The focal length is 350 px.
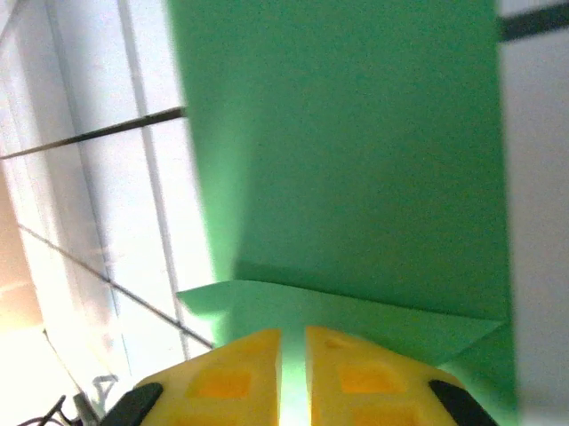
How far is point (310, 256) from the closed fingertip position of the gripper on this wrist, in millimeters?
24

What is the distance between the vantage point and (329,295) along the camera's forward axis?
9.2 centimetres

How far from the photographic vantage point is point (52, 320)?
0.51 metres

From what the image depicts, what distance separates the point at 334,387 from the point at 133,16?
15.1 centimetres

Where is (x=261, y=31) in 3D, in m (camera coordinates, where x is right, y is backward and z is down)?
(-0.006, -0.092, -0.049)

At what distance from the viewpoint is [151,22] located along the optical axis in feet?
0.42

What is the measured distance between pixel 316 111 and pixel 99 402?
446mm

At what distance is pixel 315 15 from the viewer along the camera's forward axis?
0.08 metres

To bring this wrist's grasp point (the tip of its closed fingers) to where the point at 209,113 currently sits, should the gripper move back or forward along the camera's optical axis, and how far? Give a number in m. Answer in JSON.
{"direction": "forward", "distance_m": 0.024}

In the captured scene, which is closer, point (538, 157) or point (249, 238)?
point (538, 157)

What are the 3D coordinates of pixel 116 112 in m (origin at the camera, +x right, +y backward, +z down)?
(-0.082, -0.171, -0.051)

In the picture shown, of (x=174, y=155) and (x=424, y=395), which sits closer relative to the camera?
(x=424, y=395)

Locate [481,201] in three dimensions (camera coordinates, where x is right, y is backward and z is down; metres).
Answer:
(0.036, -0.064, -0.003)

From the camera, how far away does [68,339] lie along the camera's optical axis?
17.43 inches

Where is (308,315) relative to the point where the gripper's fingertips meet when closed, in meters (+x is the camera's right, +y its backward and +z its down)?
(0.005, -0.004, -0.007)

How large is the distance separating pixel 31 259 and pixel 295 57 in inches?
23.07

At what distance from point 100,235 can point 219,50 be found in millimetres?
179

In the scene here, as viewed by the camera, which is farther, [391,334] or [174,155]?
[174,155]

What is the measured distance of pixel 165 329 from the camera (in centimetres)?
19.1

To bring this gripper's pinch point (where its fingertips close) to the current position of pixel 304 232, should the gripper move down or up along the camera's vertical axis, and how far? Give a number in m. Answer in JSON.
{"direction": "up", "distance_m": 0.030}

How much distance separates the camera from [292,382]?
107 mm

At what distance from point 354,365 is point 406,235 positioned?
2.9 centimetres

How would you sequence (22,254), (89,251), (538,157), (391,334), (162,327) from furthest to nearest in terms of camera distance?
(22,254), (89,251), (162,327), (391,334), (538,157)

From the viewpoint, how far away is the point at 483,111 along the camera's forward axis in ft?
0.20

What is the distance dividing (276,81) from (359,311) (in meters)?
0.06

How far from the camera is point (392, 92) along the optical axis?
0.07 metres

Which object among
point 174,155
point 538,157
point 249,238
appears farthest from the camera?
point 174,155
